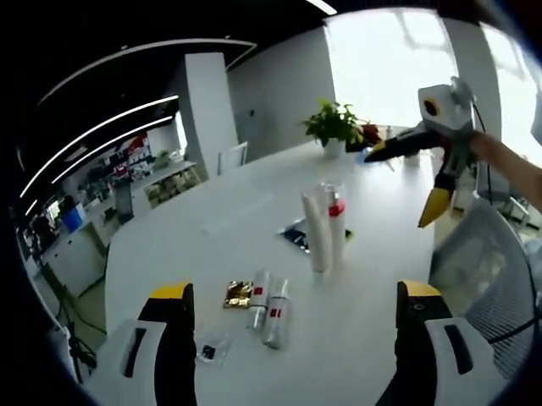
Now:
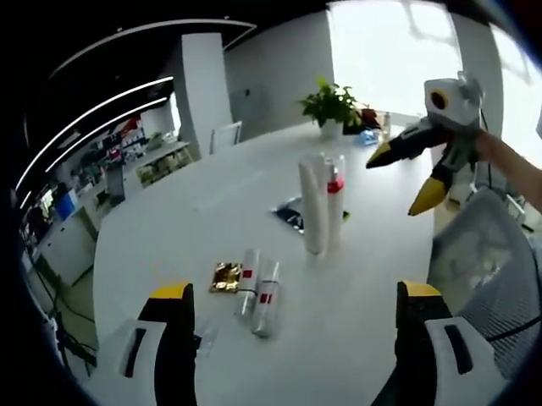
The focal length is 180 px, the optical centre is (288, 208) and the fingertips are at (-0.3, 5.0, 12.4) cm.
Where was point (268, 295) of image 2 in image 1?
[278, 310]
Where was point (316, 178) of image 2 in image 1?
[318, 206]
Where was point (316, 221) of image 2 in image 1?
[320, 243]
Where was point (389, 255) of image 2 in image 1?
[391, 270]
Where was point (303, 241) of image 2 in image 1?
[309, 261]
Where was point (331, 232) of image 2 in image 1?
[335, 252]
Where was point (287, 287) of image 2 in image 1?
[295, 304]
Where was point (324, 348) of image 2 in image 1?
[330, 357]
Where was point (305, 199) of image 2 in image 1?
[309, 223]
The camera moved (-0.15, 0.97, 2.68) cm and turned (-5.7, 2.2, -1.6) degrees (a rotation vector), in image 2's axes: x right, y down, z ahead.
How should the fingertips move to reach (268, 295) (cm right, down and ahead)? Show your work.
Match in image 1: (278, 310)
Lens distortion: too large to triangulate
Depth by eye ≈ 22.6 cm
Right of the camera ≈ -2.7 cm
Down from the camera ≈ 12.0 cm
Offset = (right, down, depth) − fingertips = (-2.7, 12.0, 22.6) − (-0.3, 5.0, 12.4) = (-2.4, 7.0, 10.2) cm
If I closed now, would that point be between the fingertips? no
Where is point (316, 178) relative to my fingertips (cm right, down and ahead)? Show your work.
Match in image 1: (318, 206)
Lens distortion: small
Corrected for the turn = (318, 206) rotated by (5.7, -2.2, 1.6) degrees = (311, 189)
Shift in y = 189 − 178 = 11 px
Pixels from centre = 189 − 208 = -19 px
Depth = (focal length × move down − pixels from centre × move ahead) / shift = (180 × 0.97 − (-19) × 2.68) / 11 = (174.6 − (-50.92)) / 11 = 225.52 / 11 = 20.5 cm
Right of the camera = (x − centre x) × depth / focal length = (316 − 288) × 20.5 / 180 = 3.2 cm
Down from the camera = (y − centre y) × depth / focal length = (178 − 208) × 20.5 / 180 = -3.4 cm
Offset = (right, down, depth) − fingertips = (3.2, -3.4, 20.5) − (-0.3, 5.0, 12.4) = (3.5, -8.4, 8.1) cm
If I closed now, would that point be between the fingertips? no
